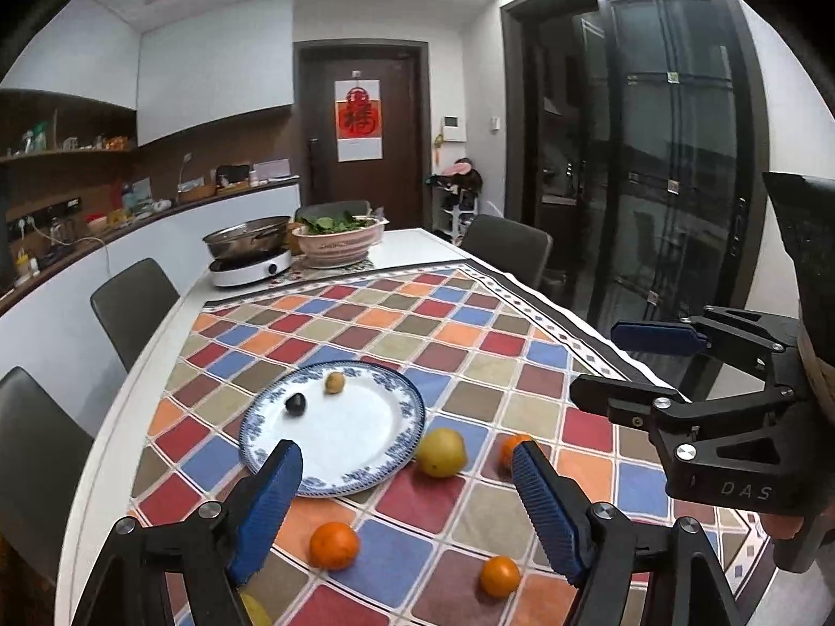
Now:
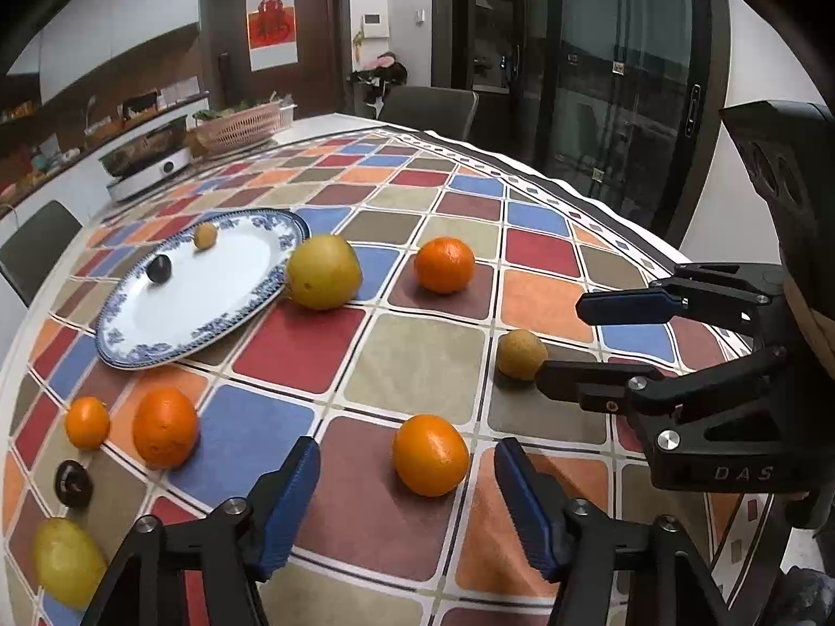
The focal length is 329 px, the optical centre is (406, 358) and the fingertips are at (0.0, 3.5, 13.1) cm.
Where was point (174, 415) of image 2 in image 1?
[349, 542]
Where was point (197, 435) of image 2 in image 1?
[357, 552]
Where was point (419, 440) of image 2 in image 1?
[495, 567]
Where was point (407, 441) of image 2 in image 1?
[488, 567]
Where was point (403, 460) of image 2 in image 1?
[487, 579]
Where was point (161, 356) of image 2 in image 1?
[319, 491]
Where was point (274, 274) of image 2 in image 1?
[401, 441]
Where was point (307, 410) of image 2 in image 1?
[428, 543]
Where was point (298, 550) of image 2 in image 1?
[417, 620]
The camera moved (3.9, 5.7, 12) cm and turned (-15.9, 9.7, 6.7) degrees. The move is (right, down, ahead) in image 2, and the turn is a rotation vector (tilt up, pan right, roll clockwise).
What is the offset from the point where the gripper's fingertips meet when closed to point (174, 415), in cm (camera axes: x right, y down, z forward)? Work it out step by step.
In image 1: (349, 542)
Lens distortion: too large to triangulate
Depth by eye ≈ 12.5 cm
Right of the camera ≈ -11.0 cm
Down from the camera ≈ 2.6 cm
Offset = (right, down, depth) − fingertips = (-11.0, 2.6, 12.5) − (0.0, 3.5, 13.1) = (-11.0, -0.9, -0.6) cm
Between the fingers? no
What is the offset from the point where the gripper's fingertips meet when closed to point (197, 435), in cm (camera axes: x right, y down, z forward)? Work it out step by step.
In image 1: (357, 552)
Lens distortion: too large to triangulate
Depth by eye ≈ 13.9 cm
Right of the camera ≈ -10.6 cm
Down from the camera ≈ 3.9 cm
Offset = (right, down, depth) − fingertips = (-10.6, 3.9, 13.9) − (0.0, 3.5, 13.1) = (-10.6, 0.4, 0.8) cm
Between the fingers? no
